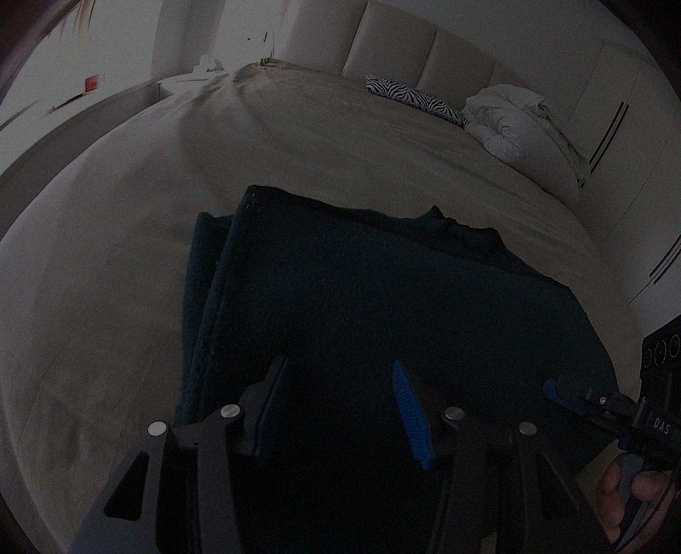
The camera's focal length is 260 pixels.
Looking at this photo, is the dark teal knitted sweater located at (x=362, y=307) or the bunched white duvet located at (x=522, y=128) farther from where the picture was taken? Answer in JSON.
{"estimate": "bunched white duvet"}
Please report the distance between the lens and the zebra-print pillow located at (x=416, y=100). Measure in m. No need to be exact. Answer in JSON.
{"estimate_m": 1.00}
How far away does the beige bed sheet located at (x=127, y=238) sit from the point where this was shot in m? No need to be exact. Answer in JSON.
{"estimate_m": 0.14}
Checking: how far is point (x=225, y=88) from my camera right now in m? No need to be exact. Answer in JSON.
{"estimate_m": 0.45}
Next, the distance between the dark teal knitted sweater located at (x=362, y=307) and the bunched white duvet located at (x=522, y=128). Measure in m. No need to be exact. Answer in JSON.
{"estimate_m": 1.13}
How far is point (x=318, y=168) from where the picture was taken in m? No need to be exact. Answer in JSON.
{"estimate_m": 0.27}
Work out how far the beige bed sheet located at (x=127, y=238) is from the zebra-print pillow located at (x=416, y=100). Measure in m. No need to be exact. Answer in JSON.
{"estimate_m": 1.38}
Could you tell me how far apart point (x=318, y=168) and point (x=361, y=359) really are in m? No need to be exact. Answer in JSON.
{"estimate_m": 0.23}
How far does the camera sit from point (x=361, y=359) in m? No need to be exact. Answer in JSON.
{"estimate_m": 0.13}
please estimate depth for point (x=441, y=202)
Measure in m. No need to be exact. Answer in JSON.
{"estimate_m": 0.31}
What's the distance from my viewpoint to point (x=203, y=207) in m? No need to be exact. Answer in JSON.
{"estimate_m": 0.18}
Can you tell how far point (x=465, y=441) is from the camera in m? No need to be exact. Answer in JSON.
{"estimate_m": 0.06}
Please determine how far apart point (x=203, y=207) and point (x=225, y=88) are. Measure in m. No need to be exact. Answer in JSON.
{"estimate_m": 0.55}
